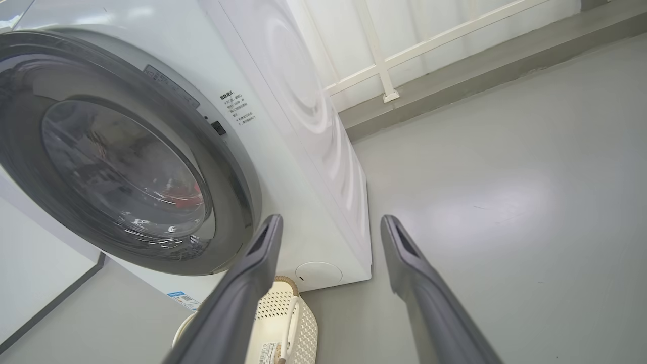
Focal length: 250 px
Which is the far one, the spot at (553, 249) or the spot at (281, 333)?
the spot at (281, 333)
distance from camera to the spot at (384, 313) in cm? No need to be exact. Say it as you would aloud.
fifty-two centimetres
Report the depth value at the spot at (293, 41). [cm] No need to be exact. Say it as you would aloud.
fifty-six centimetres
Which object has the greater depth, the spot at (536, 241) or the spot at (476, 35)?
the spot at (476, 35)
